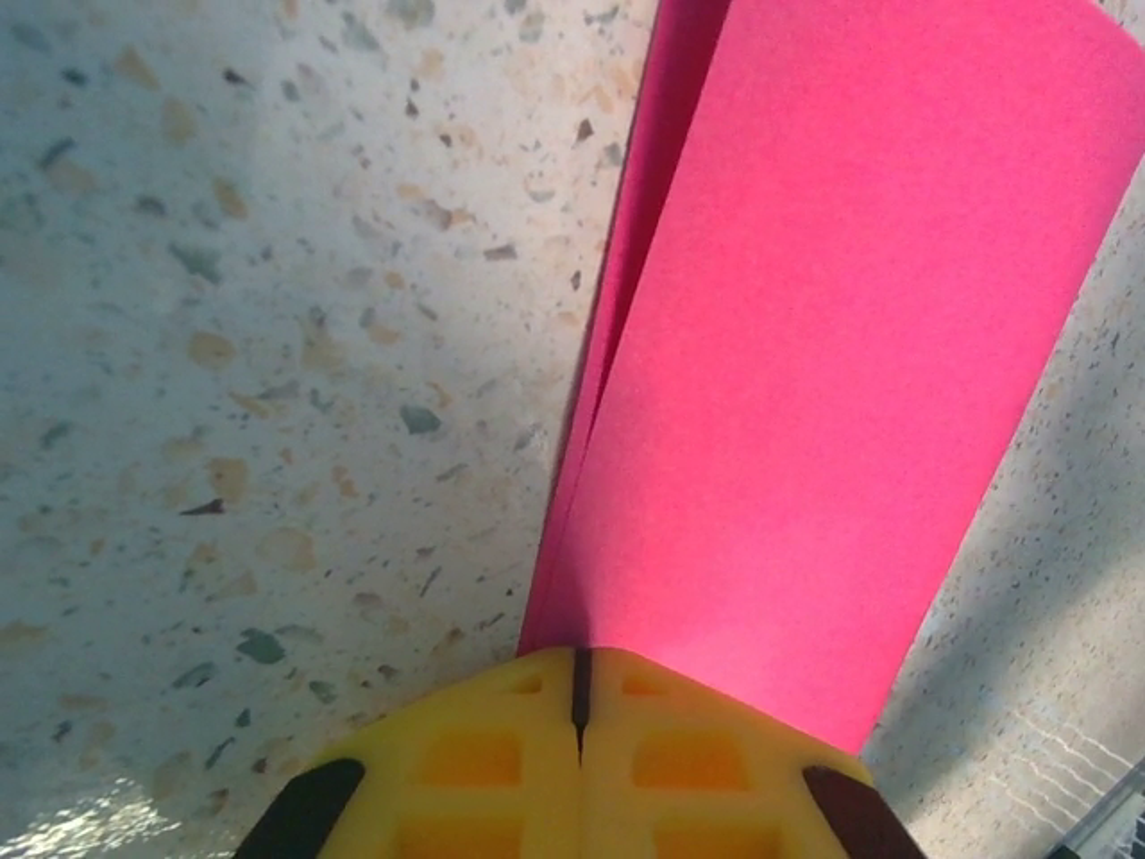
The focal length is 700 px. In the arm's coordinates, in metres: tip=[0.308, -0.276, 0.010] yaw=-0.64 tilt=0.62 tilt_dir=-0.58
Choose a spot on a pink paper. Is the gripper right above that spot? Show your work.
Pink paper: pixel (904, 170)
Where the gripper would land: (573, 675)
Error right in the image ≈ 0.055 m
Error up in the image ≈ 0.061 m
Image right, in the arm's axes = (cos(yaw), sin(yaw)) = (cos(-0.64), sin(-0.64)) = (0.802, -0.597)
Image up, in the arm's axes = (-sin(yaw), cos(yaw)) = (0.597, 0.802)
Move = error right * image right + error up * image up = 0.055 * (0.802, -0.597) + 0.061 * (0.597, 0.802) = (0.081, 0.016) m
New position = tip + move = (0.308, -0.276) + (0.081, 0.016) = (0.389, -0.260) m
Distance to move = sqrt(0.081^2 + 0.016^2) = 0.083 m
Lined up (within 0.02 m)? 0.083 >= 0.02, so no
